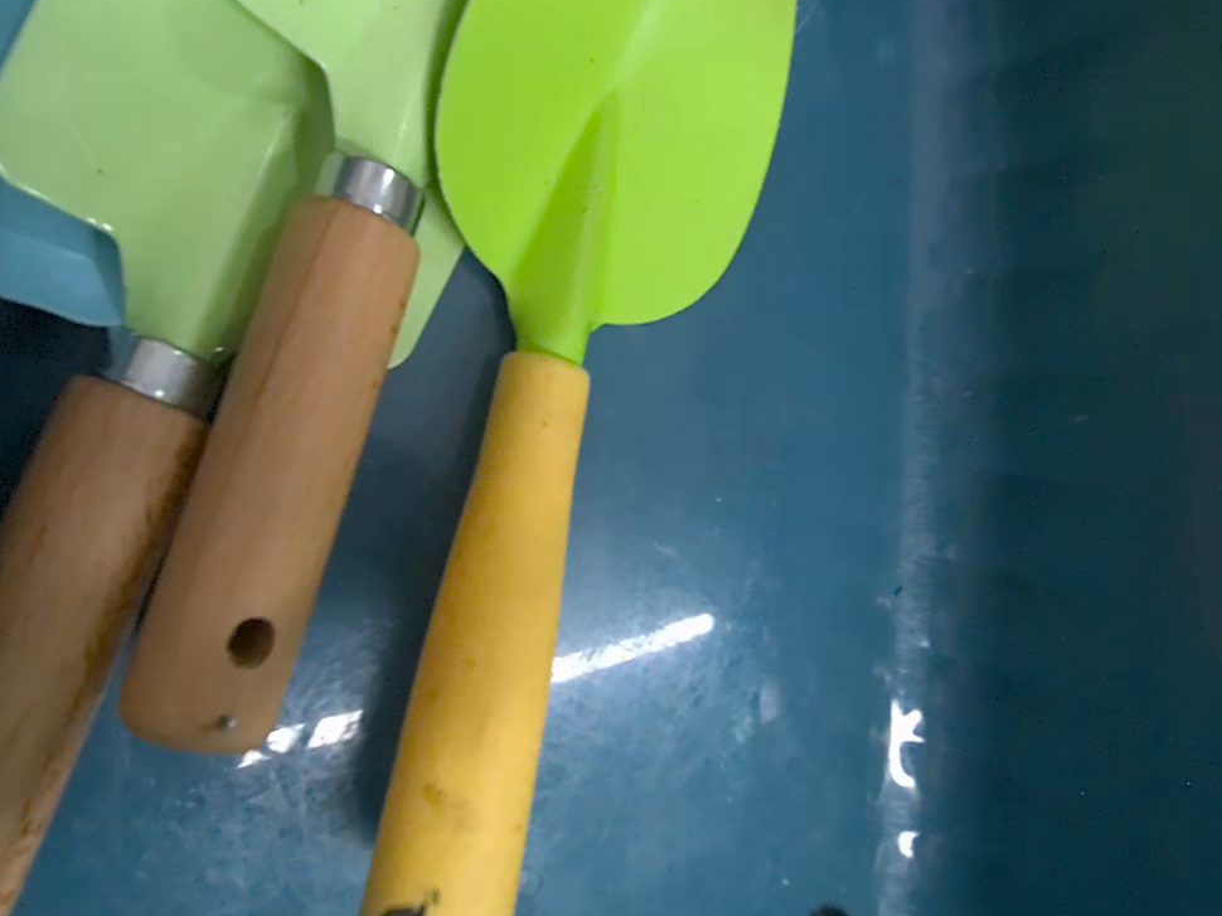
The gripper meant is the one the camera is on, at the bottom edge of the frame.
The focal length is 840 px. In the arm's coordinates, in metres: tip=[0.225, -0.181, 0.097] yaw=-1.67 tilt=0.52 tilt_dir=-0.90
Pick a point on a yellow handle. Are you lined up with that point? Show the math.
Yellow handle: at (476, 716)
Where the gripper would land: (514, 691)
Gap right in the picture ~ -0.006 m
Gap up in the picture ~ -0.003 m
Picture right, in the arm's axes = (cos(yaw), sin(yaw)) = (cos(-1.67), sin(-1.67)) = (-0.099, -0.995)
Picture up, in the arm's axes = (-sin(yaw), cos(yaw)) = (0.995, -0.099)
Move = gap right * picture right + gap up * picture up = -0.006 * (-0.099, -0.995) + (-0.003) * (0.995, -0.099) = (-0.002, 0.006) m
New position = tip + move = (0.225, -0.181) + (-0.002, 0.006) = (0.223, -0.175) m
Distance to move = sqrt((-0.002)**2 + 0.006**2) = 0.006 m
Lined up (within 0.02 m)? 0.006 < 0.02, so yes
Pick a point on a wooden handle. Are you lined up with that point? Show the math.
Wooden handle: at (275, 479)
Where the gripper would land: (514, 691)
Gap right in the picture ~ -0.035 m
Gap up in the picture ~ 0.037 m
Picture right, in the arm's axes = (cos(yaw), sin(yaw)) = (cos(-1.67), sin(-1.67)) = (-0.099, -0.995)
Picture up, in the arm's axes = (-sin(yaw), cos(yaw)) = (0.995, -0.099)
Move = gap right * picture right + gap up * picture up = -0.035 * (-0.099, -0.995) + 0.037 * (0.995, -0.099) = (0.040, 0.031) m
New position = tip + move = (0.225, -0.181) + (0.040, 0.031) = (0.265, -0.150) m
Distance to move = sqrt(0.040**2 + 0.031**2) = 0.051 m
Lined up (within 0.02 m)? 0.051 >= 0.02, so no
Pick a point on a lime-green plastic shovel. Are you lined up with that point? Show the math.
Lime-green plastic shovel: at (619, 64)
Where the gripper would land: (514, 691)
Gap right in the picture ~ 0.024 m
Gap up in the picture ~ 0.101 m
Picture right, in the arm's axes = (cos(yaw), sin(yaw)) = (cos(-1.67), sin(-1.67)) = (-0.099, -0.995)
Picture up, in the arm's axes = (-sin(yaw), cos(yaw)) = (0.995, -0.099)
Move = gap right * picture right + gap up * picture up = 0.024 * (-0.099, -0.995) + 0.101 * (0.995, -0.099) = (0.098, -0.034) m
New position = tip + move = (0.225, -0.181) + (0.098, -0.034) = (0.323, -0.215) m
Distance to move = sqrt(0.098**2 + (-0.034)**2) = 0.104 m
Lined up (within 0.02 m)? 0.104 >= 0.02, so no
